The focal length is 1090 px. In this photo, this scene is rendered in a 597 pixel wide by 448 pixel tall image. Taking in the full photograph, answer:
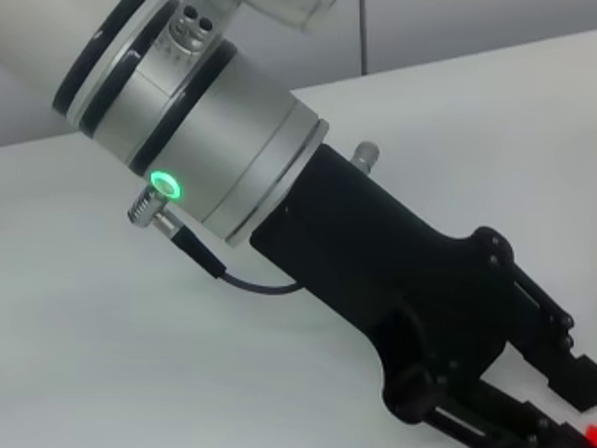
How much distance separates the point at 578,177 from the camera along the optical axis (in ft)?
1.823

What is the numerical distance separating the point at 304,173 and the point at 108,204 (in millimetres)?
237

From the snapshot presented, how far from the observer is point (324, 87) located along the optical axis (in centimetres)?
65.1

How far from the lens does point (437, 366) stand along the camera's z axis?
1.209 ft

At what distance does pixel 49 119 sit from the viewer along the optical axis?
658 mm

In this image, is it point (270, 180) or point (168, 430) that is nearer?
point (270, 180)

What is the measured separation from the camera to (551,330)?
408 mm

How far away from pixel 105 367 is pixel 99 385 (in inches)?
0.45

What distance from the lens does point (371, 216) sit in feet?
1.205

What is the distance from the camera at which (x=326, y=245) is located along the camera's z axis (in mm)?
365

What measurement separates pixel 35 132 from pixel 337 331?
10.86 inches

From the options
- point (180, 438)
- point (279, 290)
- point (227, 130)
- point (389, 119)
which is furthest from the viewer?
point (389, 119)

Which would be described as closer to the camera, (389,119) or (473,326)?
(473,326)

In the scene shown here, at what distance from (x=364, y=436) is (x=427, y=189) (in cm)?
16.9

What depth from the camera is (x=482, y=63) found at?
655 millimetres

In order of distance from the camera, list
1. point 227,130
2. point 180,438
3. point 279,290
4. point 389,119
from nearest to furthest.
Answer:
point 227,130
point 180,438
point 279,290
point 389,119

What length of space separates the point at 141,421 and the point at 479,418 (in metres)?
0.143

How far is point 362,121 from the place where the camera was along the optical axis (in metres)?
0.617

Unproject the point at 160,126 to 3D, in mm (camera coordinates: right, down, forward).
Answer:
(-44, -31, 351)

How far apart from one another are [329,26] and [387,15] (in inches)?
1.38

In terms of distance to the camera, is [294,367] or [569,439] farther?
[294,367]

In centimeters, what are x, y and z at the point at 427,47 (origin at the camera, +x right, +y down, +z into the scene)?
(7.8, -10.7, 68.7)

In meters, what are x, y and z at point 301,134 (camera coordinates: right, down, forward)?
(0.001, -0.029, 0.359)
